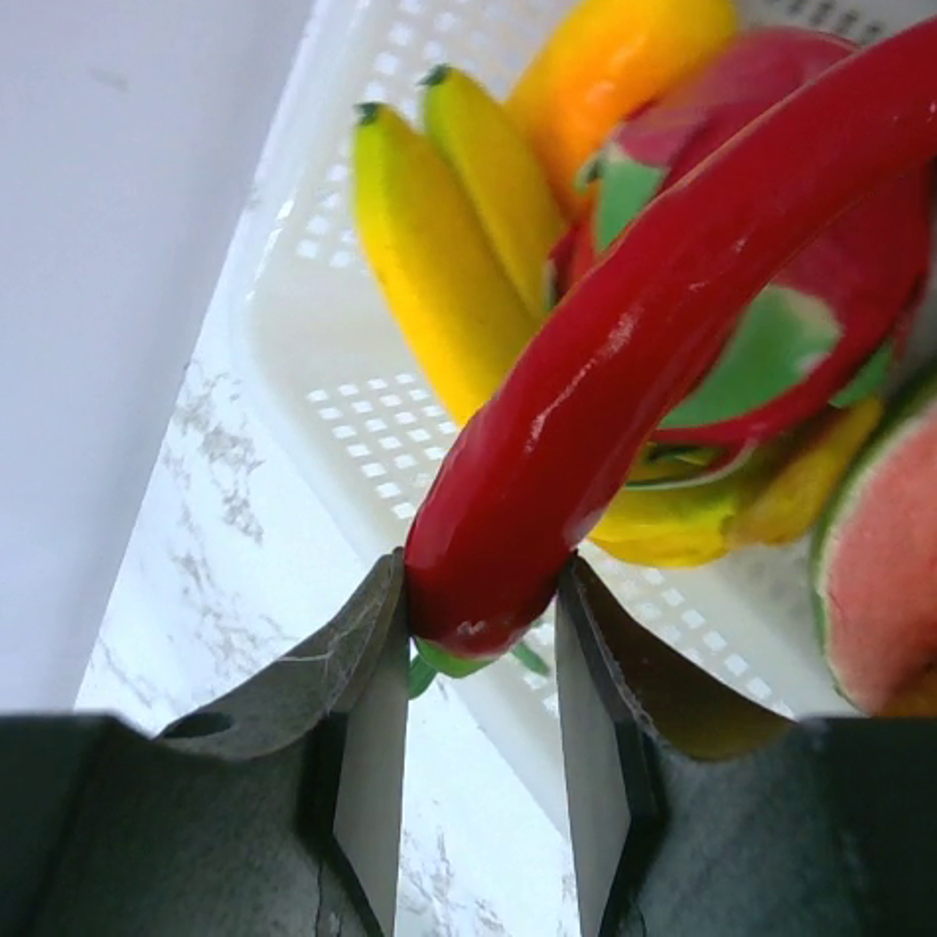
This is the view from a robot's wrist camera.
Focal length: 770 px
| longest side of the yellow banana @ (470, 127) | 6.3 cm. |
